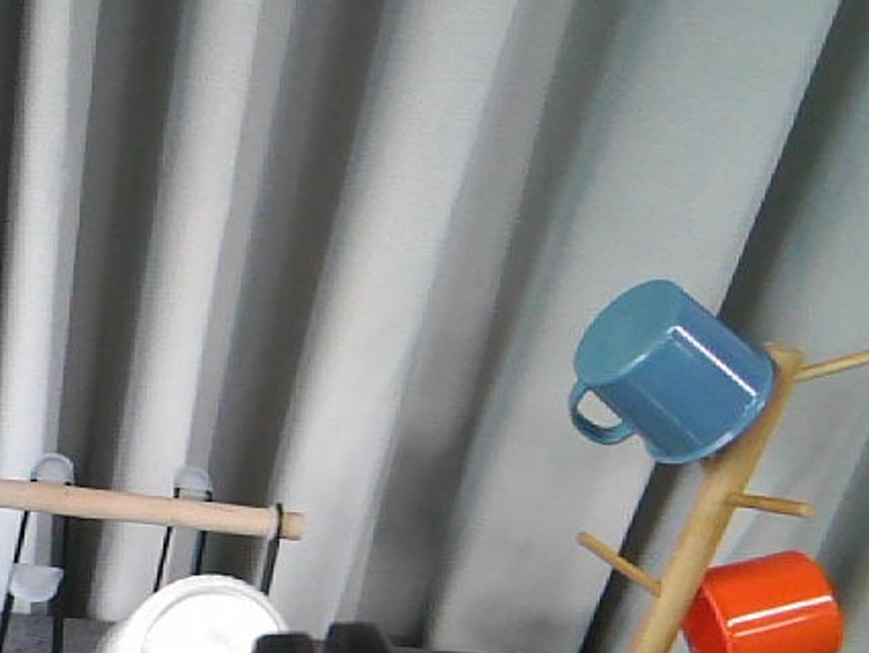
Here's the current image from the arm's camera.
> Which of the cup at [678, 376] or the orange mug at [763, 617] is the shorter distance from the camera? Answer in JSON.
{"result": "cup"}
> the cup at [678, 376] how wide
Use cm. Answer in JSON.
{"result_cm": 8.8}
> Not the pixel distance, the real one: how far is the cup at [678, 376] from the orange mug at [763, 617] in cm? Answer in JSON.
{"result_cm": 16.8}
